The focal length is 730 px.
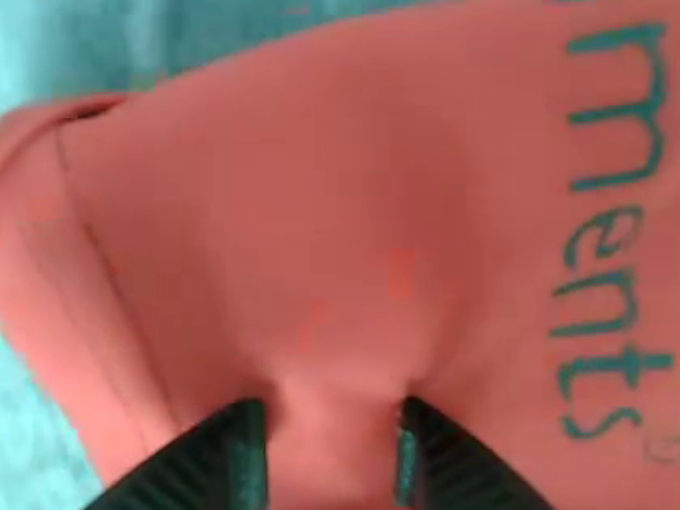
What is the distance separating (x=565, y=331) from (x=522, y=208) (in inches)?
0.88

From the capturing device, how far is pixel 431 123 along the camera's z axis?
0.351ft

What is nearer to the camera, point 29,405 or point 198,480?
point 198,480

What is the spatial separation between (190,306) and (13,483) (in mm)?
53

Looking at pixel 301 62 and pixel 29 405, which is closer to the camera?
pixel 301 62

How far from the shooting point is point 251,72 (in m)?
0.103

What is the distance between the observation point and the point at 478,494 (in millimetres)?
100

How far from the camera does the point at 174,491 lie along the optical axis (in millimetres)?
100

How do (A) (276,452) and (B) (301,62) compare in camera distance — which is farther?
(A) (276,452)

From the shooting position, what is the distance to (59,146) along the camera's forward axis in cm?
10.4

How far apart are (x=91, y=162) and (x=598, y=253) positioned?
0.077 meters

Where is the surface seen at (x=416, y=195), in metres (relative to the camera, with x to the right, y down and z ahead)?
(0.011, -0.009, 0.110)

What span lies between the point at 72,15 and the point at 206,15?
1.8cm

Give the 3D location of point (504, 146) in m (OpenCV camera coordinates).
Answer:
(0.024, -0.016, 0.109)

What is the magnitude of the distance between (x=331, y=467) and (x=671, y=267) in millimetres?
64

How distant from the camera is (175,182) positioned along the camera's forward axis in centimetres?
10.7

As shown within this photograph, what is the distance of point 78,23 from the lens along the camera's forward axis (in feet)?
0.325

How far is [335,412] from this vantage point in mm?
121

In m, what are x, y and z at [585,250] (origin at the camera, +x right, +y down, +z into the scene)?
(0.038, -0.001, 0.114)

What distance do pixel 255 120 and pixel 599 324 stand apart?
6.3cm

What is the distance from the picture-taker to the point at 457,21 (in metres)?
0.103
